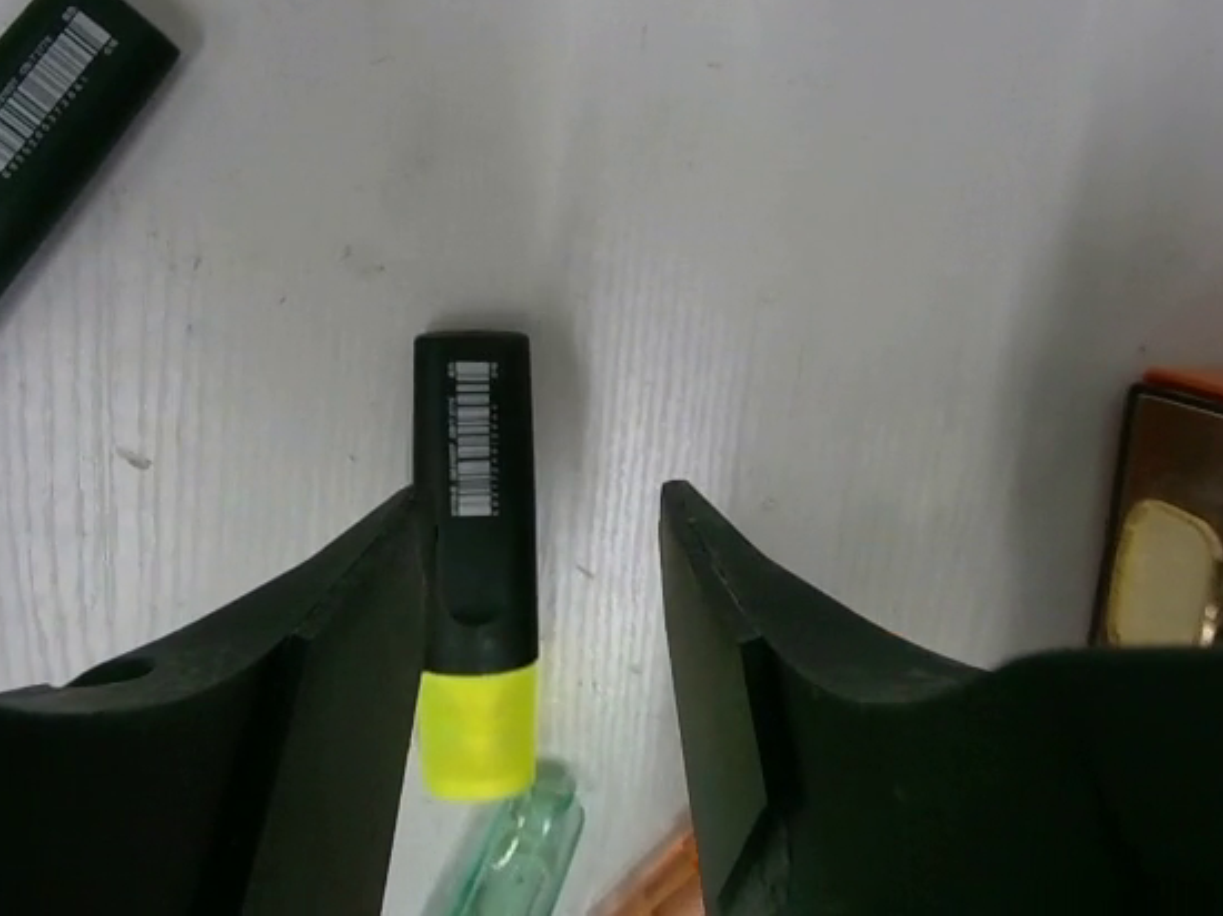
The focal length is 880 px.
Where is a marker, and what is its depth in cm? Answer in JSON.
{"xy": [472, 372], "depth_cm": 17.9}
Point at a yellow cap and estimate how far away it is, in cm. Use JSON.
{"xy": [476, 725], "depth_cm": 19.0}
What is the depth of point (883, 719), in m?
0.043
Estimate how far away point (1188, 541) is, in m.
0.174
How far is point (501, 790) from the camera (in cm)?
19.6
